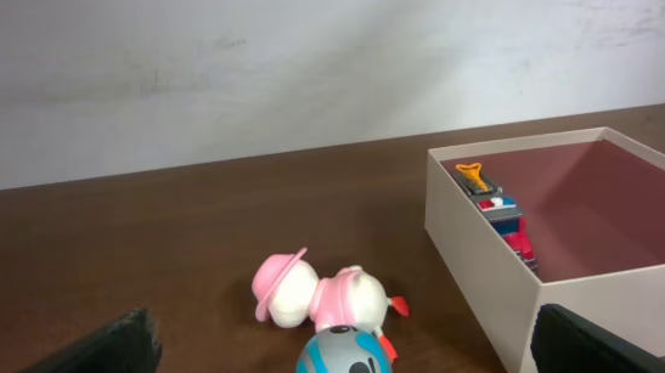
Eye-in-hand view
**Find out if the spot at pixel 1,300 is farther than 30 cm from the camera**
Yes.

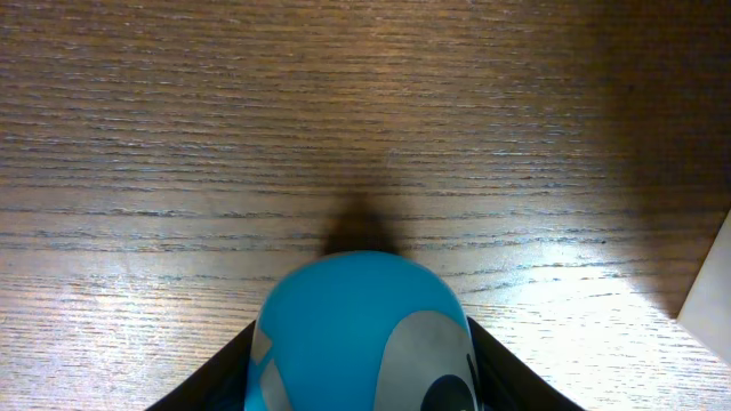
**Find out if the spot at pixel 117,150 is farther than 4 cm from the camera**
Yes.

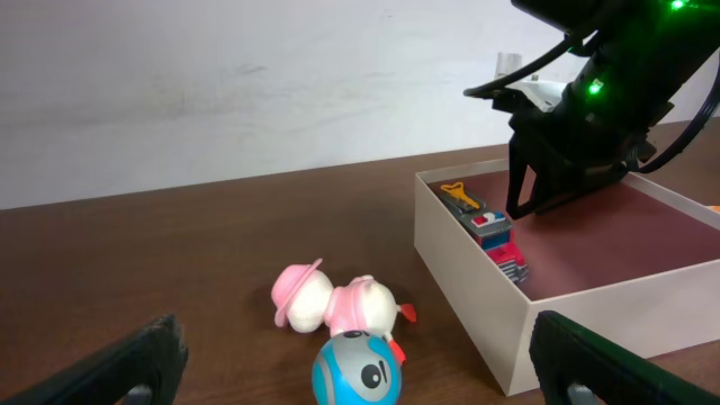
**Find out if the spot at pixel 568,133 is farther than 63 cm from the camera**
No.

